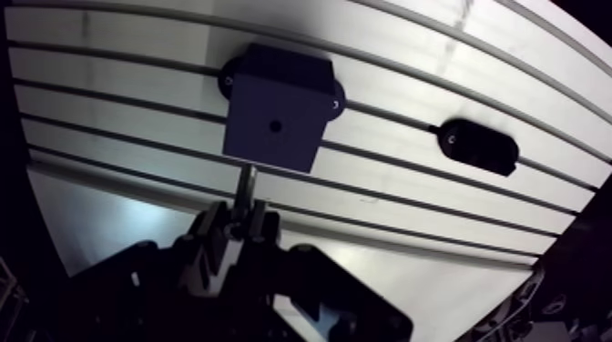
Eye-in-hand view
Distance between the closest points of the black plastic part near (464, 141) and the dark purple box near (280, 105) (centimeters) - 12.7 centimeters
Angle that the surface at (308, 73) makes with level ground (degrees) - 90 degrees
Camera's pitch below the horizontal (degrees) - 51 degrees
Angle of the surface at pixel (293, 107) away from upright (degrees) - 88 degrees
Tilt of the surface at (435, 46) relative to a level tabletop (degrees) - 0 degrees
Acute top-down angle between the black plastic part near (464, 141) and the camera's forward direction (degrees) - 89 degrees
